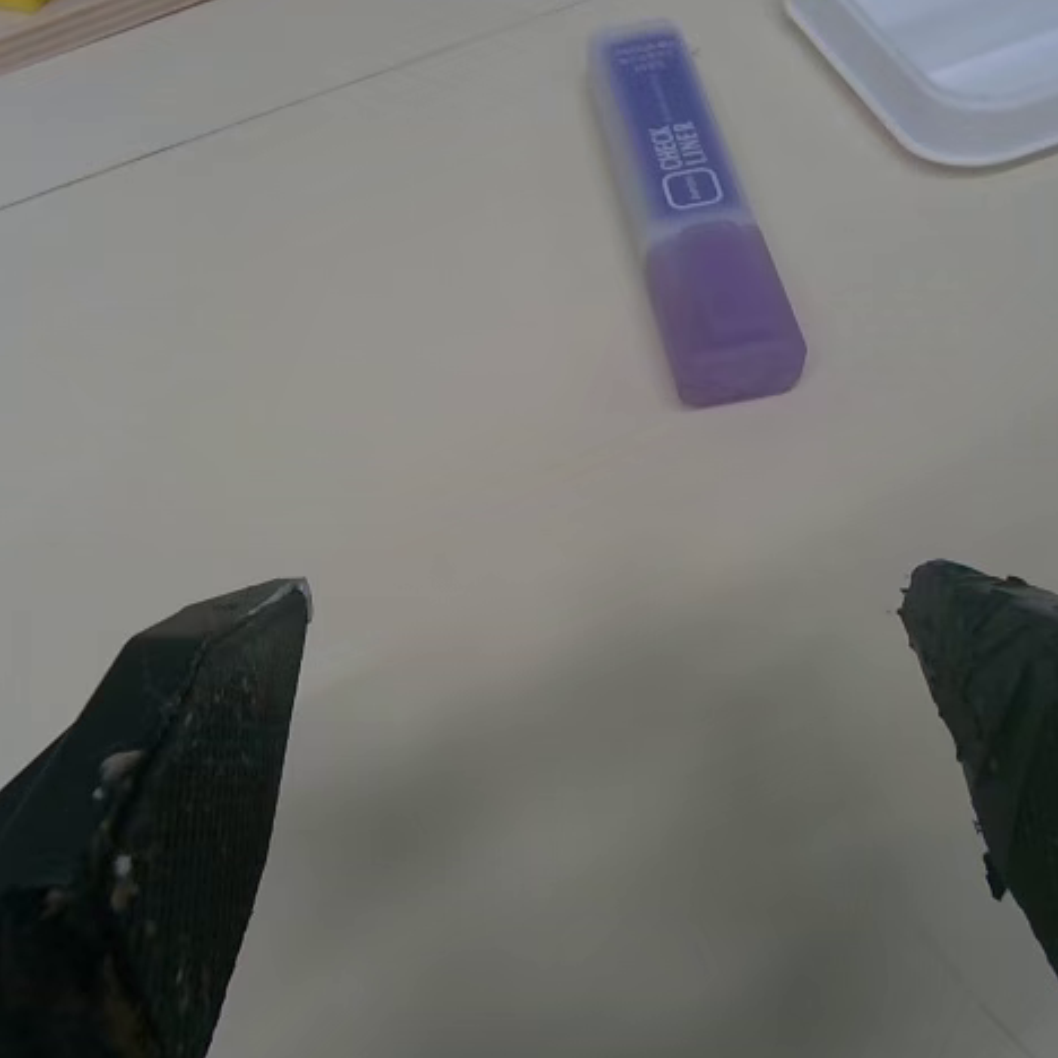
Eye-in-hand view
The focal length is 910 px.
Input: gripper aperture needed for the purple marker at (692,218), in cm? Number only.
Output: 2.5
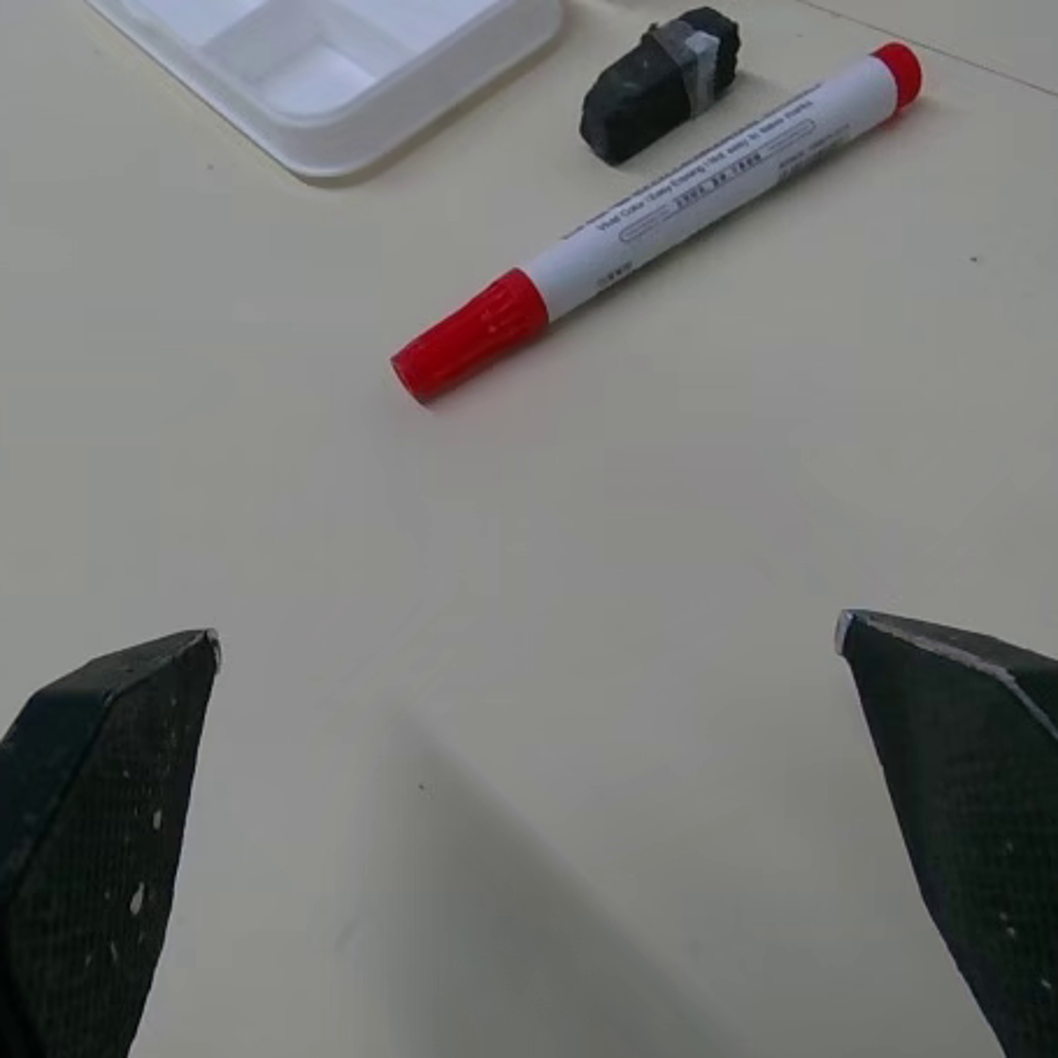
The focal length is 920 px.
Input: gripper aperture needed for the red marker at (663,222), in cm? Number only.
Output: 1.5
